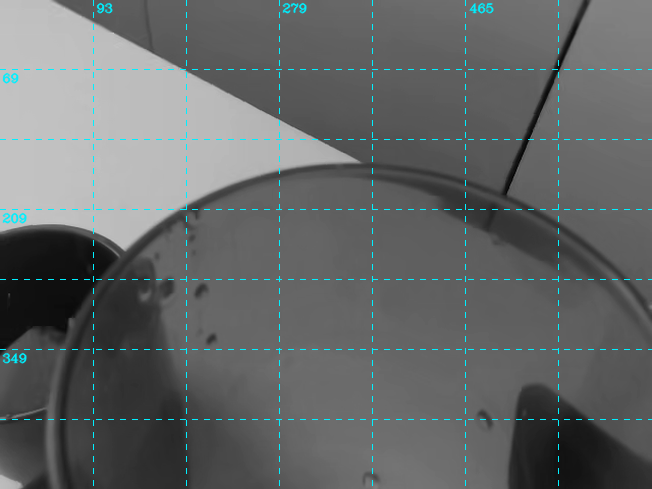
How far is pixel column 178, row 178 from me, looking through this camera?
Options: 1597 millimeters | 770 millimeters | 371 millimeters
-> 371 millimeters
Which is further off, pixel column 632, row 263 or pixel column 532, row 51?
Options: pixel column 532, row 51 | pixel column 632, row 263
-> pixel column 632, row 263
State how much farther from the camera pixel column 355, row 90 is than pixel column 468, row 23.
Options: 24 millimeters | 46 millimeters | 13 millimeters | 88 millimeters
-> 88 millimeters
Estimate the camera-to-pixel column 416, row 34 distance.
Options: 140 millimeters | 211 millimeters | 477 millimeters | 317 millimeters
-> 477 millimeters
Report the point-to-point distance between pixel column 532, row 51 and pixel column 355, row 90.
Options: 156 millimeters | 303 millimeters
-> 156 millimeters
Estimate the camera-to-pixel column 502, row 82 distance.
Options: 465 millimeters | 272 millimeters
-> 465 millimeters
